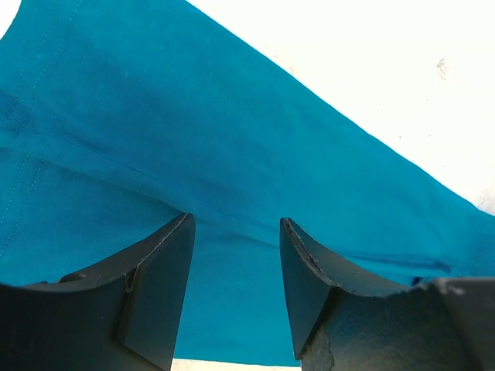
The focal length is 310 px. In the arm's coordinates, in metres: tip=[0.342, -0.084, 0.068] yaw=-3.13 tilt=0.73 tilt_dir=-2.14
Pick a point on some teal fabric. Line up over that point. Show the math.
Teal fabric: at (143, 116)
Where the gripper would land: (203, 193)
Gap right in the image ≈ -0.033 m
Gap up in the image ≈ 0.049 m
Image right, in the arm's axes = (cos(yaw), sin(yaw)) = (cos(-3.13), sin(-3.13)) = (-1.000, -0.012)
Image up, in the arm's axes = (-sin(yaw), cos(yaw)) = (0.012, -1.000)
Move = gap right × image right + gap up × image up = -0.033 × (-1.000, -0.012) + 0.049 × (0.012, -1.000) = (0.034, -0.049) m
New position = tip + move = (0.342, -0.084) + (0.034, -0.049) = (0.376, -0.133) m
Length of the move = √(0.034² + (-0.049)²) = 0.060 m
Already lined up (within 0.02 m)? 0.060 ≥ 0.02, so no
